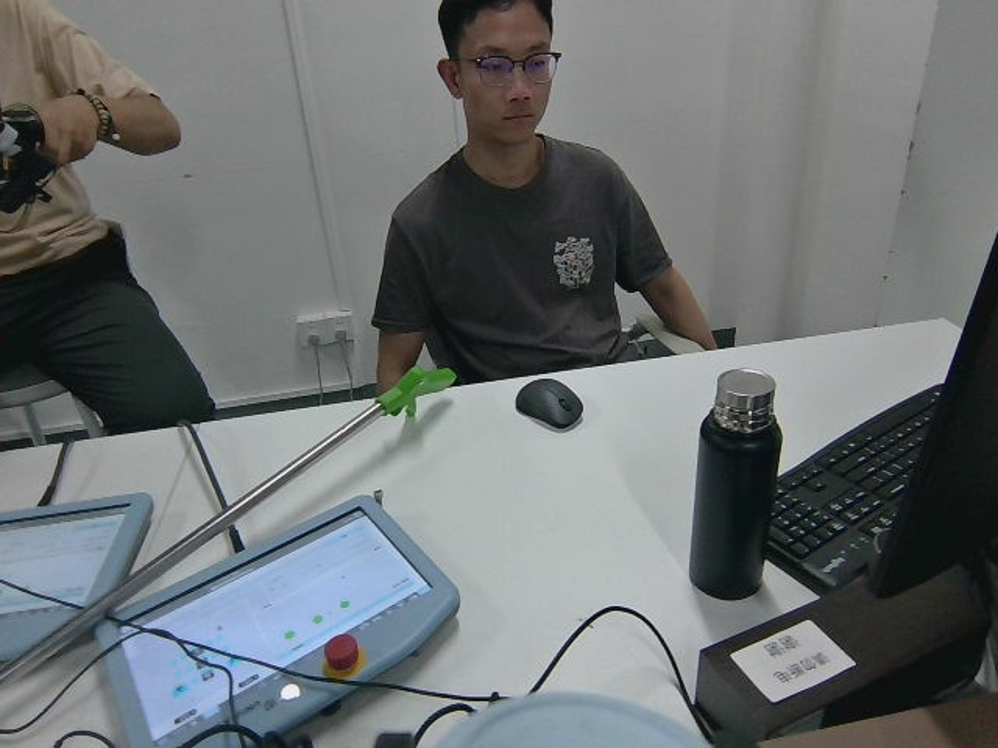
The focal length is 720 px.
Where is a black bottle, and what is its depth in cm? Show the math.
Position in the image: (739, 432)
Endpoints: (696, 480), (774, 488)
Size in pixels = √((774 - 696)² + (488 - 480)²) = 78 px
Real size ≈ 6.7 cm
Distance from the camera = focal length · real size / size in pixels = 720 · 6.7 / 78 = 61.8 cm
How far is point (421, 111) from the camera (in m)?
2.068
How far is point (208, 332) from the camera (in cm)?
225.3
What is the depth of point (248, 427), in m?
1.034
